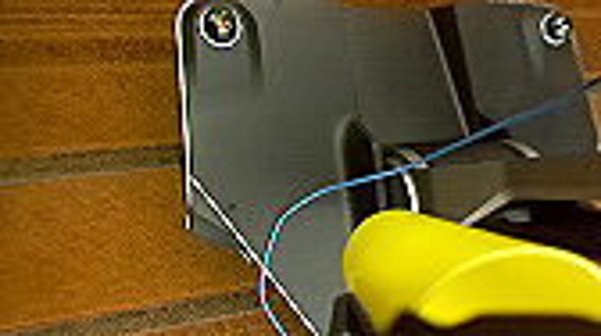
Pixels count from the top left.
The camera depth at the surface at (187, 312) is 67.8 cm.
Behind the surface at (402, 187), at a greater camera distance, sits the surface at (84, 26), by 32.0 cm.
The distance from the camera to the surface at (556, 273) comes out to 12.2 cm.
The distance from the camera to the surface at (166, 277) comes out to 67.0 cm.
